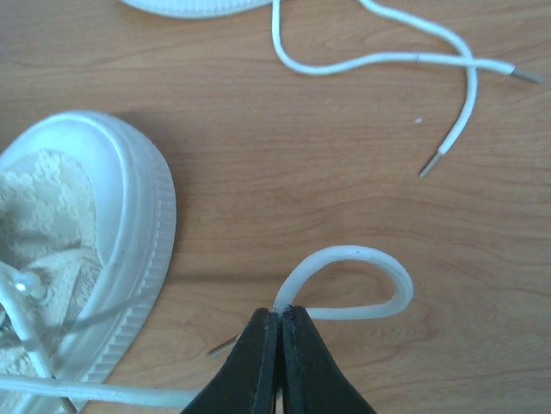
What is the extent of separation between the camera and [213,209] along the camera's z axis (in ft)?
0.648

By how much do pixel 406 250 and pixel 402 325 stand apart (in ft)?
0.129

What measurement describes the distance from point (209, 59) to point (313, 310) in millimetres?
177

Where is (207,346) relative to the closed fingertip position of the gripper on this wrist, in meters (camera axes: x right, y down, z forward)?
(-0.036, 0.039, 0.080)

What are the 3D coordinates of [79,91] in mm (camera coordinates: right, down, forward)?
(-135, -79, 230)

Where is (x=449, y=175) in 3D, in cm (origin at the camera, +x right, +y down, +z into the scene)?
(10.1, -1.8, 19.5)

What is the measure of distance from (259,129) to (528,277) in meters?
0.170

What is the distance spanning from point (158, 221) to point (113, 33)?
16.4 cm

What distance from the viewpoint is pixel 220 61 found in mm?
230

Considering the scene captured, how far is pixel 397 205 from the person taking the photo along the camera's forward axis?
19.1 cm

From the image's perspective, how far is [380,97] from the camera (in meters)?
0.213

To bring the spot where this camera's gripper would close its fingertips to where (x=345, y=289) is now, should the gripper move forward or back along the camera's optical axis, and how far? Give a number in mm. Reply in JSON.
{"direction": "forward", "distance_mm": 84}

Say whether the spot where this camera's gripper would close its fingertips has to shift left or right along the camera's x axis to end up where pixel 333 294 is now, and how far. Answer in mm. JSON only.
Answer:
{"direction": "right", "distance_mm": 30}

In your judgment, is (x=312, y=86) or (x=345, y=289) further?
(x=312, y=86)

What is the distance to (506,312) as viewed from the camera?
0.559ft

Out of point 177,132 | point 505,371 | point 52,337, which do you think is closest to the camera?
point 52,337

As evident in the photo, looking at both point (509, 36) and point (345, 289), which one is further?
point (509, 36)

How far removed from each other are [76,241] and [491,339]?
21.0 cm

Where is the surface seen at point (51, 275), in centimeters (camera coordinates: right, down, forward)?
(-9.7, 3.0, 14.4)

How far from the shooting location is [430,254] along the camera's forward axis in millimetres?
182

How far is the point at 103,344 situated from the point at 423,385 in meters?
0.154

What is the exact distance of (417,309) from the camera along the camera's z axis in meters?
0.174

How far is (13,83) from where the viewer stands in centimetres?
23.6

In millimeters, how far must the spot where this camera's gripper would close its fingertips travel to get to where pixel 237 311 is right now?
89

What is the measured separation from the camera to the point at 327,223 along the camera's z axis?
19.1cm

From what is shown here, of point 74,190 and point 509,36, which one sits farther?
point 509,36

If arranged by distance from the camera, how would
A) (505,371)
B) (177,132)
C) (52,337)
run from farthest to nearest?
(177,132) > (505,371) > (52,337)
